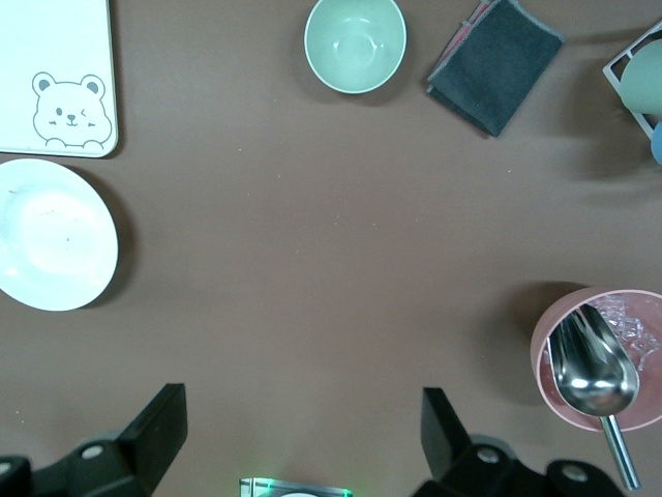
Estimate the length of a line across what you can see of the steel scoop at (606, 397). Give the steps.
Physical size ≈ 8.0 cm
Edges: (584, 412), (638, 377)
Apparent size = sqrt((638 - 584)^2 + (412 - 377)^2) = 64 px
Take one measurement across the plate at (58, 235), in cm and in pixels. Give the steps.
Physical size ≈ 21.9 cm
Edges: (58, 165), (58, 310)
Apparent size = 310 - 165 = 145 px
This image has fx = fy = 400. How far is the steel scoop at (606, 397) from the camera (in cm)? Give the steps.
Depth = focal length * physical size / apparent size = 400 * 8.0 / 64 = 50.0 cm
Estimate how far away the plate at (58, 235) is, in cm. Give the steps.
Depth = focal length * physical size / apparent size = 400 * 21.9 / 145 = 60.4 cm
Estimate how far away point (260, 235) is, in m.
0.59
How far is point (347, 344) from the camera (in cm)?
61.9
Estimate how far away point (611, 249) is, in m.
0.56
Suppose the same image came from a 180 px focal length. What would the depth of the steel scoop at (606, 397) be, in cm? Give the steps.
Depth = focal length * physical size / apparent size = 180 * 8.0 / 64 = 22.5 cm
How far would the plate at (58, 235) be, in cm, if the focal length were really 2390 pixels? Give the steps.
Depth = focal length * physical size / apparent size = 2390 * 21.9 / 145 = 361.0 cm
